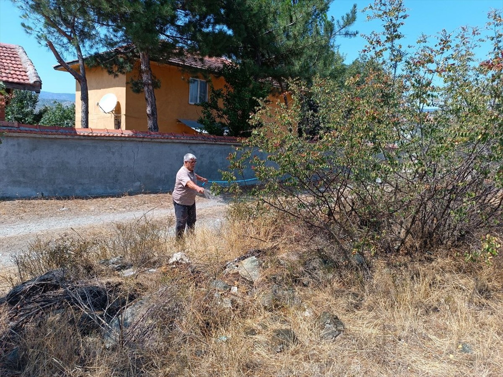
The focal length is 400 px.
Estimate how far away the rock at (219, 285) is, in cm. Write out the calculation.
Opposite edges: (210, 282), (230, 288)
True span ≈ 23.1 cm
Span in the image = √((230 − 210)² + (288 − 282)²) = 21 px
Depth = focal length × true span ÷ span in the image = 400 × 23.1 ÷ 21 = 440.0 cm
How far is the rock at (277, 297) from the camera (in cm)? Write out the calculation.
Opposite edges: (261, 299), (298, 299)
True span ≈ 39.5 cm
Span in the image = 298 − 261 = 37 px
Depth = focal length × true span ÷ span in the image = 400 × 39.5 ÷ 37 = 427.0 cm
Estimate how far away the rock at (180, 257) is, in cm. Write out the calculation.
Opposite edges: (168, 261), (190, 261)
True span ≈ 27.4 cm
Span in the image = 190 − 168 = 22 px
Depth = focal length × true span ÷ span in the image = 400 × 27.4 ÷ 22 = 498.2 cm
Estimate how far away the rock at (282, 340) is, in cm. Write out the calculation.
Opposite edges: (271, 340), (296, 340)
True span ≈ 23.5 cm
Span in the image = 296 − 271 = 25 px
Depth = focal length × true span ÷ span in the image = 400 × 23.5 ÷ 25 = 376.0 cm
